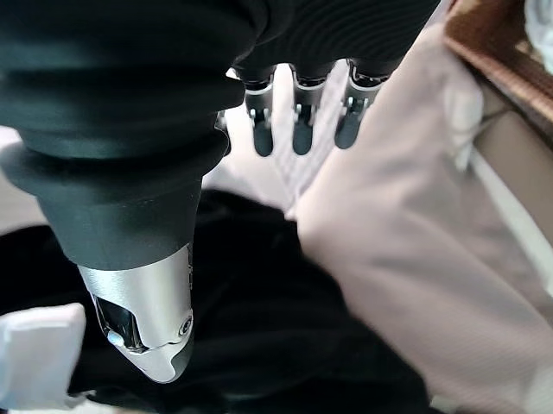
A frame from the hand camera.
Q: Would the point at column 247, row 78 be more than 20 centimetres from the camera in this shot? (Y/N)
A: N
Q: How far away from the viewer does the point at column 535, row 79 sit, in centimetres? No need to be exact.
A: Looks like 38 centimetres.
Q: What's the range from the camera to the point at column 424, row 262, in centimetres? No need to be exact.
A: I'd say 34 centimetres.
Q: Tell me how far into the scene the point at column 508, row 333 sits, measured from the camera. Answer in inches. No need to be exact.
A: The camera is 12 inches from the point at column 508, row 333.
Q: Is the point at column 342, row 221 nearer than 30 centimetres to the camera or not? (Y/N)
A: N
